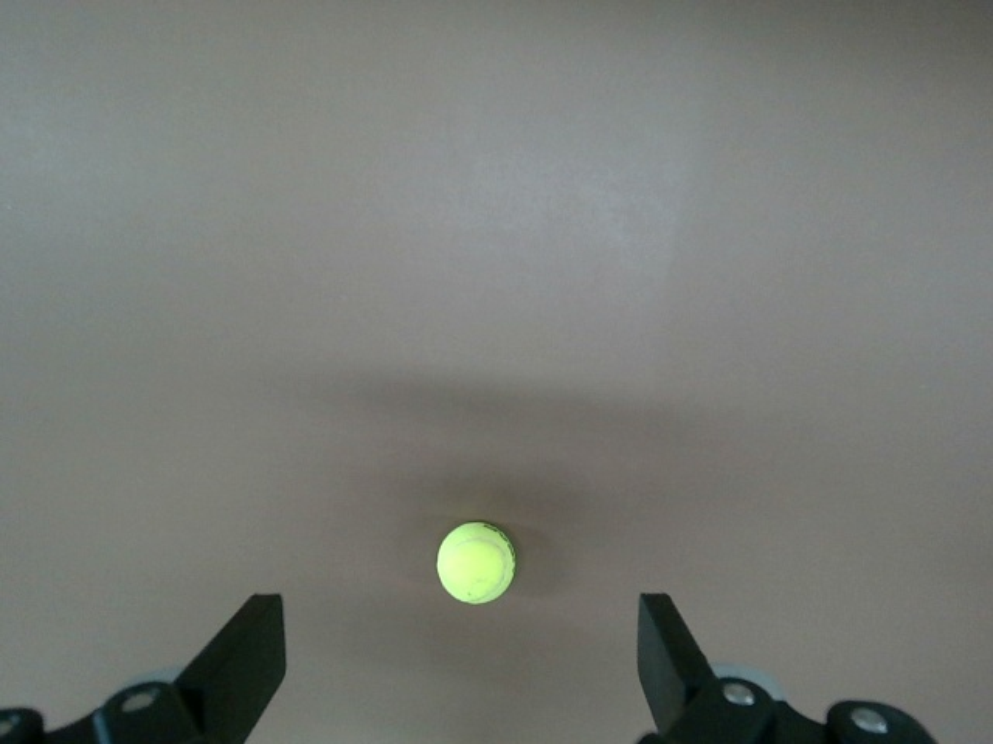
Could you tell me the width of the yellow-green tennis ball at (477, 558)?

64 mm

